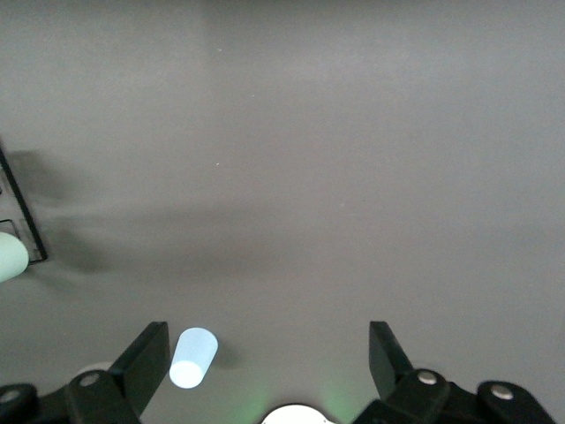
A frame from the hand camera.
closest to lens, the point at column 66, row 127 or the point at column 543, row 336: the point at column 66, row 127
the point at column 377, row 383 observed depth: 136 mm
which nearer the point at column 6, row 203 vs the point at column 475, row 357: the point at column 6, row 203
